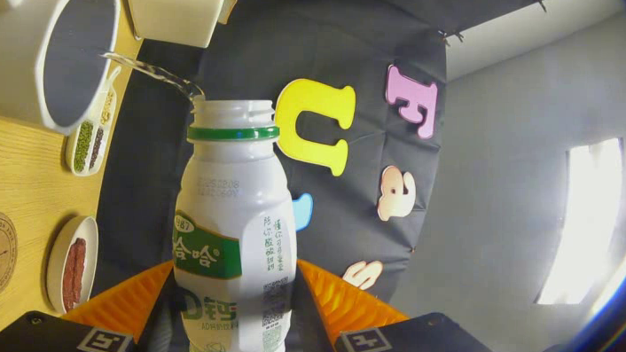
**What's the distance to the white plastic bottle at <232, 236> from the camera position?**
10.0 cm

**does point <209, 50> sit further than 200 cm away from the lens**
No

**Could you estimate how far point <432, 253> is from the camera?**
209.4 cm

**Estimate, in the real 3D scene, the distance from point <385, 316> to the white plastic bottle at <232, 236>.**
6.9 cm

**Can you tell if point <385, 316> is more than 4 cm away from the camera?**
Yes

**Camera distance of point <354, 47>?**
116.4 cm

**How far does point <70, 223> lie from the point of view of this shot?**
31.7 cm

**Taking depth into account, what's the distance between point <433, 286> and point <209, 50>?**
223.9 cm

